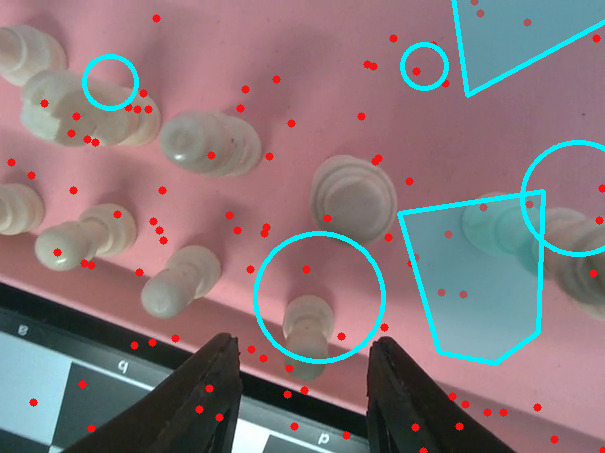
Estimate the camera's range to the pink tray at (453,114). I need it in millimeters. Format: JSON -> {"value_mm": 103}
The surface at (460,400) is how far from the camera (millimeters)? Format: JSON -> {"value_mm": 116}
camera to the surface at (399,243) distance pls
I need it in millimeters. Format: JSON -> {"value_mm": 111}
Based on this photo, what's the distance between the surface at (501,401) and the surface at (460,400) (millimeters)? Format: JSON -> {"value_mm": 14}
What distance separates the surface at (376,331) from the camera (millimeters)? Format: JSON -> {"value_mm": 116}
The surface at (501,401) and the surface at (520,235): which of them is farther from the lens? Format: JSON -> {"value": "surface at (501,401)"}
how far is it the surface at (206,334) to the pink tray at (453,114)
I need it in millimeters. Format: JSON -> {"value_mm": 96}
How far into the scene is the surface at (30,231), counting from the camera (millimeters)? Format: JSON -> {"value_mm": 118}
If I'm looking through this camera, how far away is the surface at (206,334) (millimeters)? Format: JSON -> {"value_mm": 110}
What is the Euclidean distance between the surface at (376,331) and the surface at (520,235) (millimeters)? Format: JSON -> {"value_mm": 54}
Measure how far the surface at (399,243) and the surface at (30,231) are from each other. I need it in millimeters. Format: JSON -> {"value_mm": 117}
